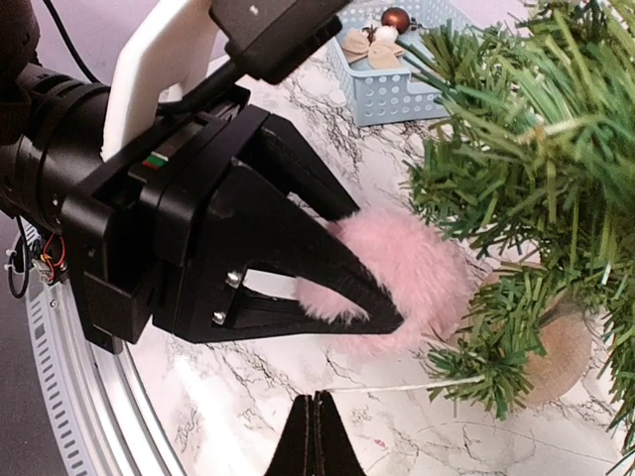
From where the picture was taken, the fluffy pink pom-pom at (407, 269) is about 10.2 centimetres away.
From where the picture was taken, the spot at (276, 211) is about 9.0 centimetres away.
From where the picture was taken, the spot at (164, 242) is about 7.7 centimetres away.
